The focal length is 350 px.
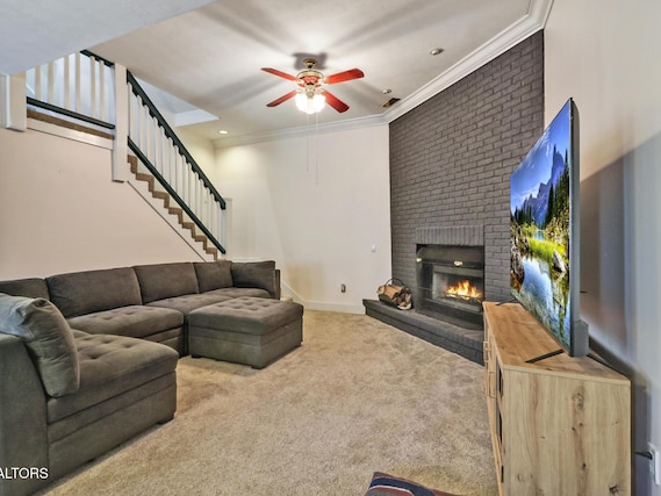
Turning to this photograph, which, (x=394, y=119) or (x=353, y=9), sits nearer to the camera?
(x=353, y=9)

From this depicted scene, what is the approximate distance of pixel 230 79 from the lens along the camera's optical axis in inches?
148

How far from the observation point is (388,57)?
3.35 metres

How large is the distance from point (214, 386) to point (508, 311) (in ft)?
6.93

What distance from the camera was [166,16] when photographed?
2029 millimetres

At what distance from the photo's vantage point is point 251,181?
594 centimetres

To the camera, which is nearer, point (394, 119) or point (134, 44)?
point (134, 44)

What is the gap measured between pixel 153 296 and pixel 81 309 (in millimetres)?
723

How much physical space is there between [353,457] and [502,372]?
2.97 feet

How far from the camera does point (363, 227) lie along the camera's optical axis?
5136 millimetres

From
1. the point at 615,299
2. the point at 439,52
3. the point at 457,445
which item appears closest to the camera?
the point at 615,299

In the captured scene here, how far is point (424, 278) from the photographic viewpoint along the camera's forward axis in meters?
4.37

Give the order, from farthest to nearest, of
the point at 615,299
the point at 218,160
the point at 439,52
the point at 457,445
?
1. the point at 218,160
2. the point at 439,52
3. the point at 457,445
4. the point at 615,299

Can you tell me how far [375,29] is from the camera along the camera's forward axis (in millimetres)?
2897

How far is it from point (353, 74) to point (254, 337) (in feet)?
7.55

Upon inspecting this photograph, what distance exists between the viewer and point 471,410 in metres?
2.28

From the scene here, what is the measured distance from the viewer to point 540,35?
2851mm

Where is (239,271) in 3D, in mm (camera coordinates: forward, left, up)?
(4528, 1187, -302)

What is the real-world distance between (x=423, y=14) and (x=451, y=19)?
0.82 feet

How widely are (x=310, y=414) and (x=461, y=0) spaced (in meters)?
3.04

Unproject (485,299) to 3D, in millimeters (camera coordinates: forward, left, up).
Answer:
(3479, -1487, -495)

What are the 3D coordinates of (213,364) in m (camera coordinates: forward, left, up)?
(3.02, 1.03, -1.01)
